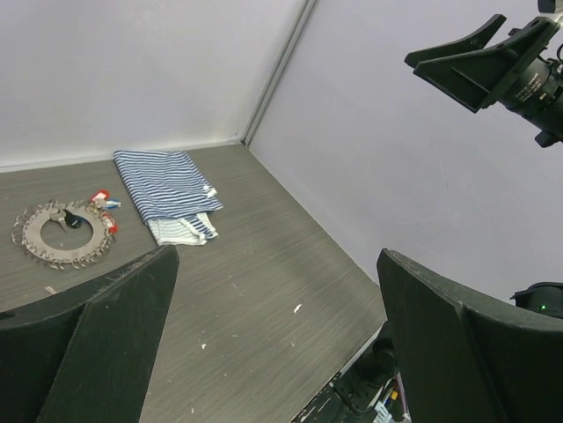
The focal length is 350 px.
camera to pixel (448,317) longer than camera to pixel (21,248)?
Nope.

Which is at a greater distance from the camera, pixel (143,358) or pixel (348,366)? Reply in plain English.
The more distant is pixel (348,366).

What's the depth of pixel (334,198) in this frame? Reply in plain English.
I'd estimate 103.4 cm.

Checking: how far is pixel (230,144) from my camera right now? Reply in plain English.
112.2 cm.

